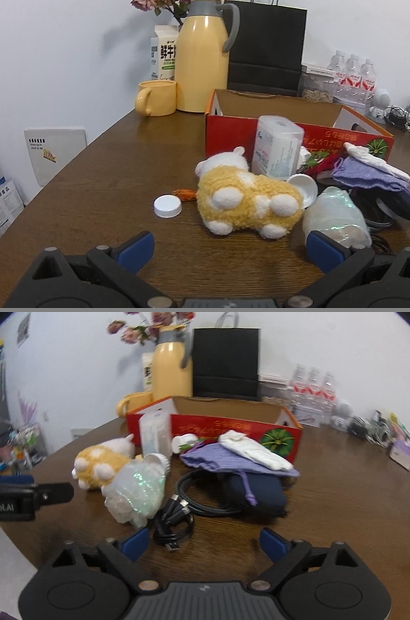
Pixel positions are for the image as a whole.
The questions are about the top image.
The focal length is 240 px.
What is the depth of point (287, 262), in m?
0.20
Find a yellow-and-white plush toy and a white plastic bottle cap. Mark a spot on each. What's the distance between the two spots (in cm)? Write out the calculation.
Yellow-and-white plush toy: pixel (248, 199), depth ~ 20.8 cm
White plastic bottle cap: pixel (167, 205), depth ~ 24.7 cm
Offset in the image plane ~ 8.3 cm
Depth offset = 24.7 - 20.8 = 3.9 cm
Straight-line distance = sqrt(offset in the image plane**2 + depth offset**2) = sqrt(8.3**2 + 3.9**2) = 9.2 cm
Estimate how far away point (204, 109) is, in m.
0.58
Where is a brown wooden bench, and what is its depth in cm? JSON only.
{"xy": [103, 184], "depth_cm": 28.5}
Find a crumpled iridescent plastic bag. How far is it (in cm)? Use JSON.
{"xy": [334, 213], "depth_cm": 18.6}
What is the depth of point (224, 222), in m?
0.21
